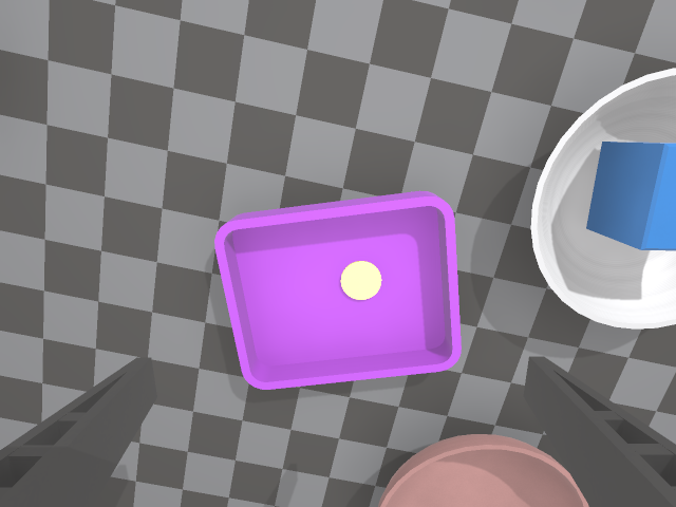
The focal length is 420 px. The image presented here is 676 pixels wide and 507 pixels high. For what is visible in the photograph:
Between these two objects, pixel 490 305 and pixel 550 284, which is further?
pixel 490 305

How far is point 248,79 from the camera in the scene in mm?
217

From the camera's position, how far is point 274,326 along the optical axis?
252 millimetres

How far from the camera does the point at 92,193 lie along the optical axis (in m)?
0.234

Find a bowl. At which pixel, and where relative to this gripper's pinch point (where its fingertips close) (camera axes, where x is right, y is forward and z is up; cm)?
(564, 207), offset (12.4, 11.7, 5.8)

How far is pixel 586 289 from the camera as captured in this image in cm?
22.7

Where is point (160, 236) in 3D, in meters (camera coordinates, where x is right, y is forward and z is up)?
(-0.102, 0.241, 0.010)

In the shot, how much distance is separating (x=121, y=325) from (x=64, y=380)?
2.26 inches

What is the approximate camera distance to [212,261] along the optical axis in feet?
0.802

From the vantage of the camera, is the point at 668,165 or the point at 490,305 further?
the point at 490,305

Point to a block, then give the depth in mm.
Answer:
[636, 194], 190 mm

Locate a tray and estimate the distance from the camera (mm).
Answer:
(312, 304), 248 mm

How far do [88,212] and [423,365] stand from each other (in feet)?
0.687

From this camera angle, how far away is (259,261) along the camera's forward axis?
0.241 metres

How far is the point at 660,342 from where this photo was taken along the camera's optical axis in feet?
0.838

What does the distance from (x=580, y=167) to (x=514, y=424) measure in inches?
6.52

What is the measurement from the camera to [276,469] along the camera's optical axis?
285 mm

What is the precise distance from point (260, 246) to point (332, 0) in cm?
13.2

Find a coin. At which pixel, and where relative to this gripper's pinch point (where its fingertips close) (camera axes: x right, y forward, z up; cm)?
(360,280), offset (1.3, 12.9, 1.8)

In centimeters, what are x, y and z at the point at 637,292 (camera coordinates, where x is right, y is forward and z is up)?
(16.5, 23.0, -2.1)

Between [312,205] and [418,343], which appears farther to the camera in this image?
[418,343]
